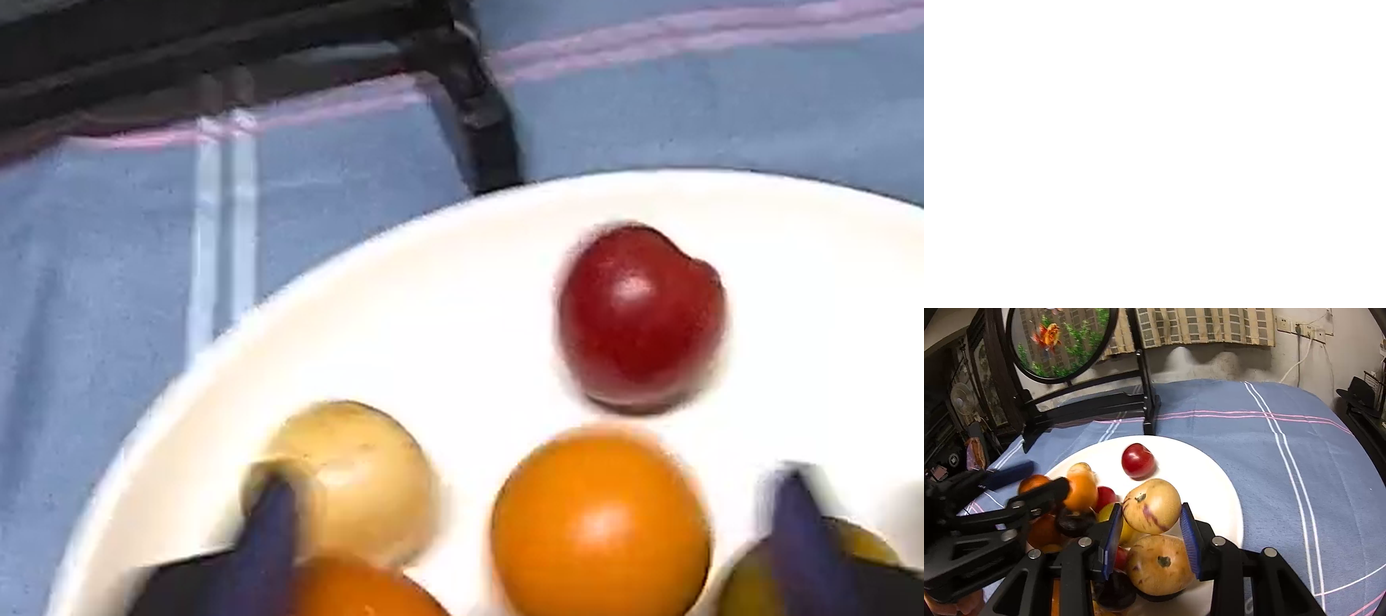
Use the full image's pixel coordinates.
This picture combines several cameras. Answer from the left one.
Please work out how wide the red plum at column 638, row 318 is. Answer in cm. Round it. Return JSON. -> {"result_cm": 4}
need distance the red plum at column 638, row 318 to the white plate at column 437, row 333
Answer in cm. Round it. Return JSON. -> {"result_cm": 5}
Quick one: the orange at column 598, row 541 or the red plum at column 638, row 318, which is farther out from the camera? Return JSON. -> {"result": "red plum"}
